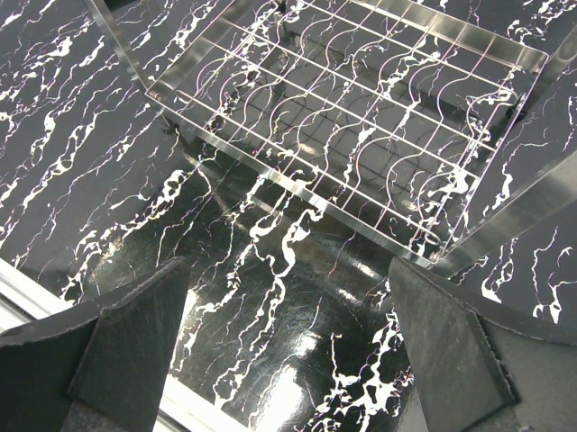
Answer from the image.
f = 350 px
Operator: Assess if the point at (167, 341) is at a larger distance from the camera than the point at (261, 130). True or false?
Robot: false
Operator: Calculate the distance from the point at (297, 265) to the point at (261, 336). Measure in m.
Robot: 0.086 m
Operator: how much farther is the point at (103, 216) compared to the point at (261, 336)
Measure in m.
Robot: 0.062 m
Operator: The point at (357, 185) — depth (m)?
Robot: 0.427 m
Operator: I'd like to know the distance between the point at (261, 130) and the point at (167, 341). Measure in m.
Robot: 0.377 m
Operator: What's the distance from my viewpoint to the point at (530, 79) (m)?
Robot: 0.461 m
